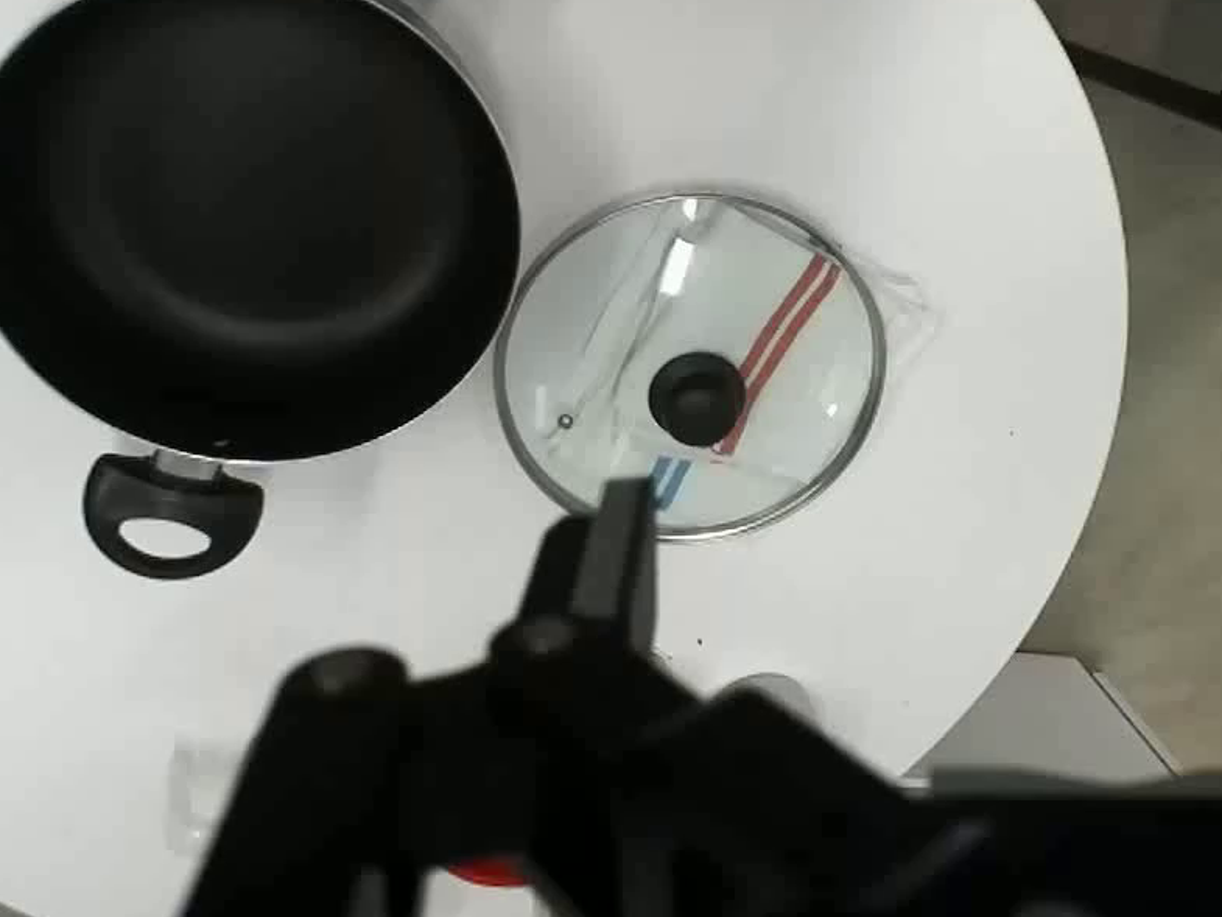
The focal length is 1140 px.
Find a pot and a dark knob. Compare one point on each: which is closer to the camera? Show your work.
Pot: at (238, 200), depth: about 62.8 cm
Dark knob: at (695, 386), depth: about 72.7 cm
Depths: 62.8 < 72.7
Closer: pot
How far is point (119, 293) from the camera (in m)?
0.62
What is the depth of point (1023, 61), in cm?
70.8
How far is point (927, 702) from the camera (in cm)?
94.2
